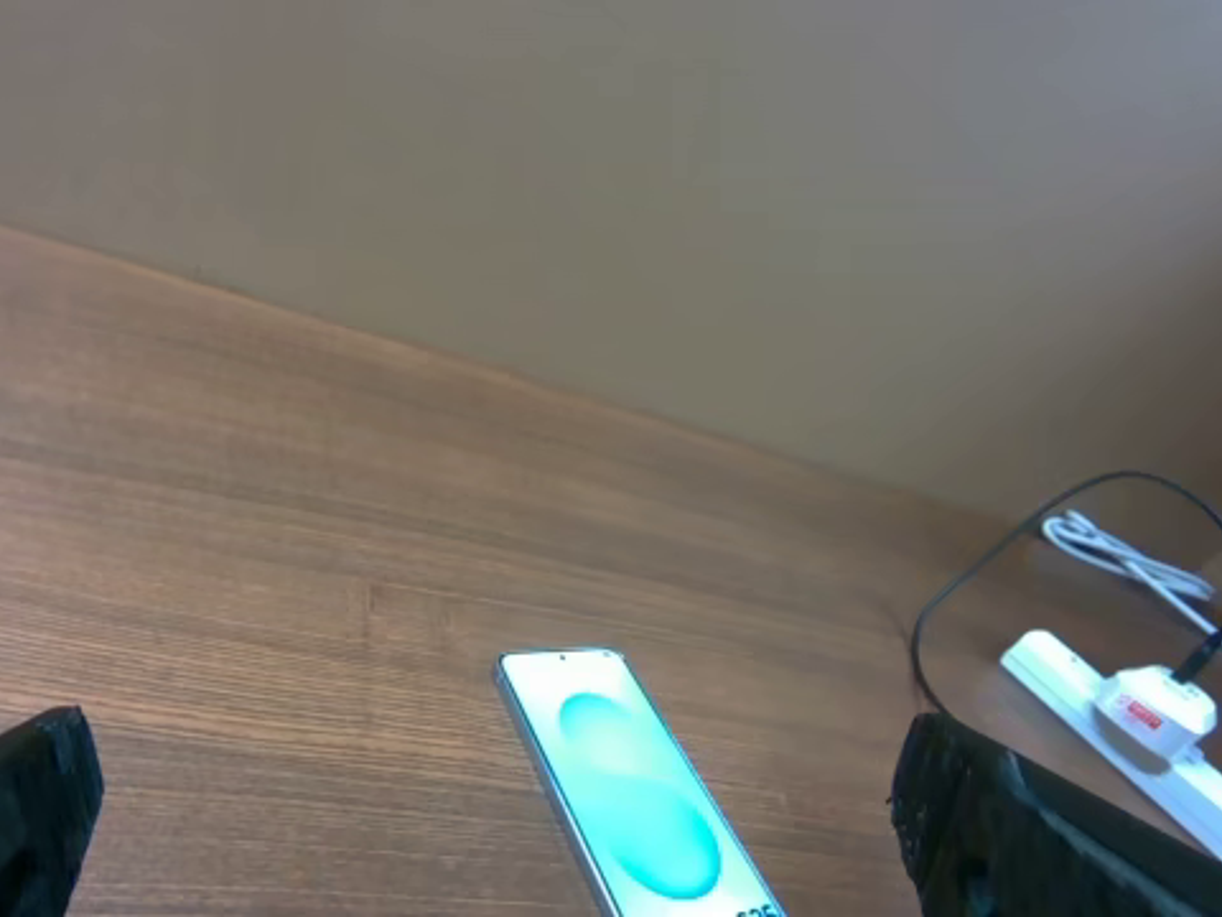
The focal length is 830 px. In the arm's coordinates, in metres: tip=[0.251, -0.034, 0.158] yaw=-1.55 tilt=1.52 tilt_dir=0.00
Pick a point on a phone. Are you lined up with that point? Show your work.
Phone: at (665, 857)
Spot straight below the gripper: below the picture
Gap right in the picture: about 0.131 m
Gap up in the picture: about 0.129 m
Picture right, in the arm's axes = (cos(yaw), sin(yaw)) = (cos(-1.55), sin(-1.55)) = (0.021, -1.000)
Picture up, in the arm's axes = (-sin(yaw), cos(yaw)) = (1.000, 0.021)
Move = gap right * picture right + gap up * picture up = 0.131 * (0.021, -1.000) + 0.129 * (1.000, 0.021) = (0.132, -0.128) m
Goal = tip + move = (0.251, -0.034) + (0.132, -0.128) = (0.383, -0.162) m
Distance to move = sqrt(0.132^2 + (-0.128)^2) = 0.184 m
Lined up (within 0.02 m)? 0.184 >= 0.02, so no
